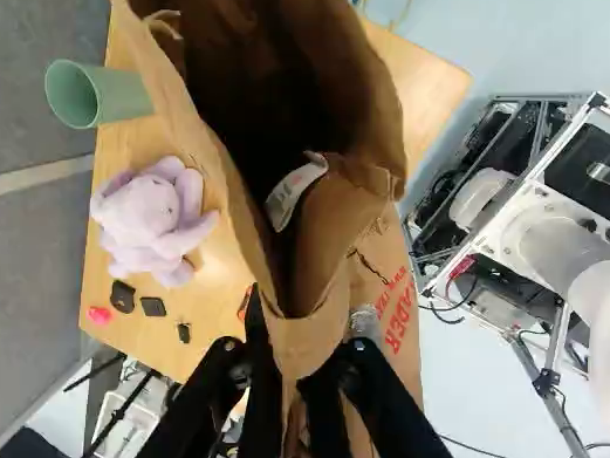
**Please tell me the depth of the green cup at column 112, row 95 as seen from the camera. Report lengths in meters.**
Roughly 0.388 m.

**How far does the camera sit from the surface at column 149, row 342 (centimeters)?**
Roughly 83.5 cm.

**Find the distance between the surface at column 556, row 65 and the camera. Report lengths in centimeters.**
Roughly 95.4 cm.

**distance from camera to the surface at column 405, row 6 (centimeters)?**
Roughly 95.9 cm.

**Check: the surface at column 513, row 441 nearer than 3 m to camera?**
Yes.

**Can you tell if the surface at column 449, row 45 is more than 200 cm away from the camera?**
No.

